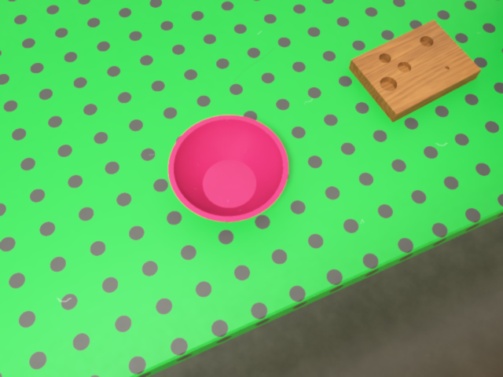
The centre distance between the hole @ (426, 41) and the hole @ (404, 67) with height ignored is 4.5 cm.
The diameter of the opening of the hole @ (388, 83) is 1.8 cm.
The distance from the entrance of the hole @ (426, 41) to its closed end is 0.8 cm.
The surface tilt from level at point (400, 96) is 0°.
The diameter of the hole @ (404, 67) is 1.4 cm.
